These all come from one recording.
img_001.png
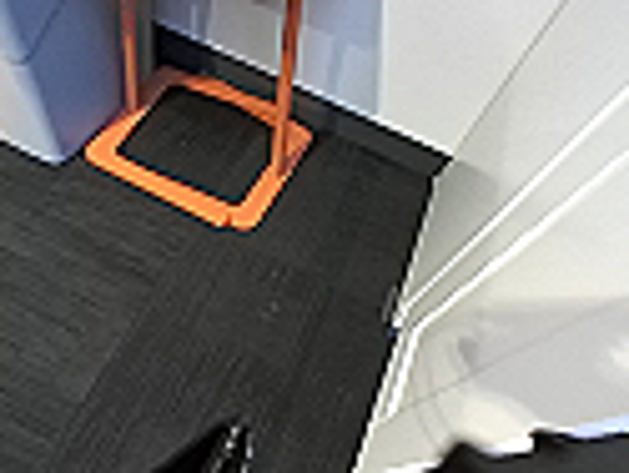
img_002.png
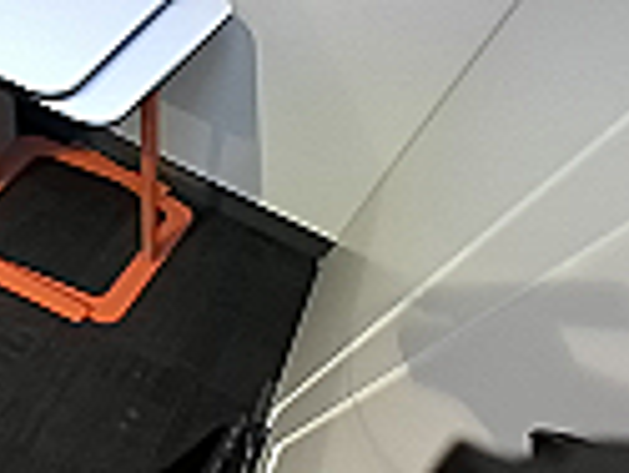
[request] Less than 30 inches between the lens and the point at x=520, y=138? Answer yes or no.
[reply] yes
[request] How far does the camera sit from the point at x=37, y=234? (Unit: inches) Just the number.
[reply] 42.9
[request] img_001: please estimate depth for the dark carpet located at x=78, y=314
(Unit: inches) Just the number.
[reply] 37.2
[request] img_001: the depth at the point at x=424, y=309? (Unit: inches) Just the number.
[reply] 36.4
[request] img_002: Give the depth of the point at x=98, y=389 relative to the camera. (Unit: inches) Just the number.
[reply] 37.6
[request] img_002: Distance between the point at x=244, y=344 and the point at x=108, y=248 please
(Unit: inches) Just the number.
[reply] 16.7
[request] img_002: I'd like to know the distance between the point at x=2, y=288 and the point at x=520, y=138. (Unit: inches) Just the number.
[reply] 42.4
